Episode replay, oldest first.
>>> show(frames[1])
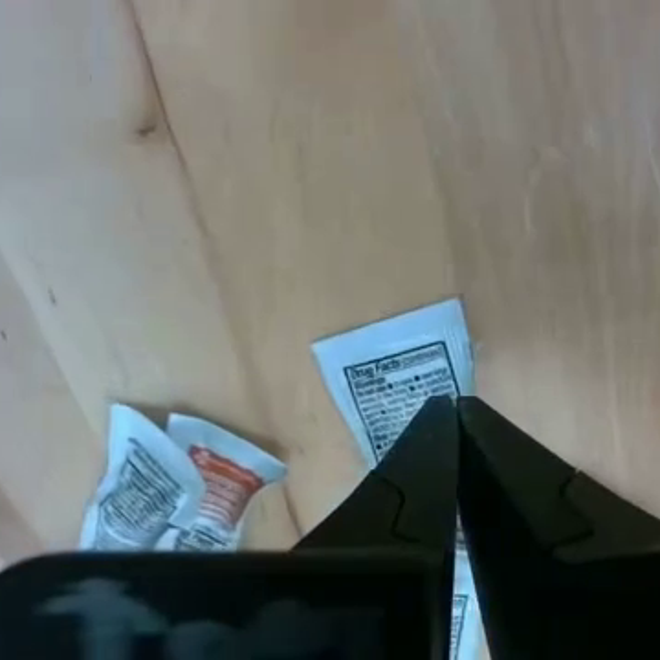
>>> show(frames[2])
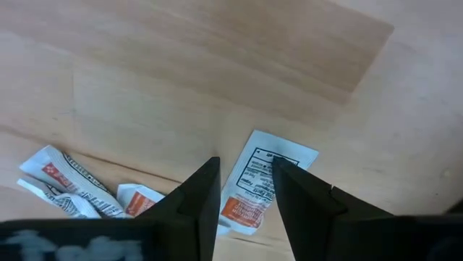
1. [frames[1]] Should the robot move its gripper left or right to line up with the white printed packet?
Left
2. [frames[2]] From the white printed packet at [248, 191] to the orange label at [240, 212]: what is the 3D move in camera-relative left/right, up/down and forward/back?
Left 0.4 centimetres, down 1.4 centimetres, forward 0.9 centimetres
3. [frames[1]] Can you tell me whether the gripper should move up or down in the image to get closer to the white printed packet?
Down
